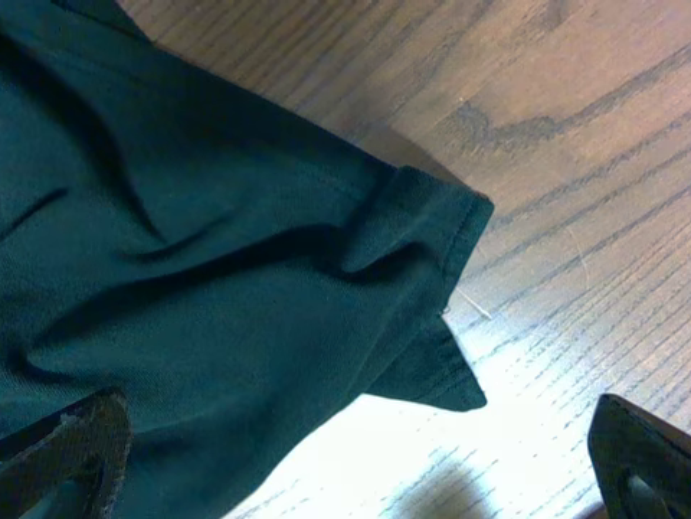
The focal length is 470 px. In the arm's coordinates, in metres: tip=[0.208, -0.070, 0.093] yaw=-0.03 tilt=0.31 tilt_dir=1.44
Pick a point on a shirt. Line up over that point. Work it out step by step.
Shirt: pixel (118, 216)
Going straight down, the gripper lands at: (353, 308)
Error right in the image ≈ -0.096 m
Error up in the image ≈ 0.039 m
Image right, in the arm's axes = (cos(yaw), sin(yaw)) = (cos(-0.03), sin(-0.03)) = (1.000, -0.030)
Image up, in the arm's axes = (-sin(yaw), cos(yaw)) = (0.030, 1.000)
Move = error right * image right + error up * image up = -0.096 * (1.000, -0.030) + 0.039 * (0.030, 1.000) = (-0.095, 0.042) m
Target = tip + move = (0.208, -0.070) + (-0.095, 0.042) = (0.113, -0.028) m
Distance to move = sqrt((-0.095)^2 + 0.042^2) = 0.104 m
Lined up before moving (within 0.02 m)? 0.104 >= 0.02, so no
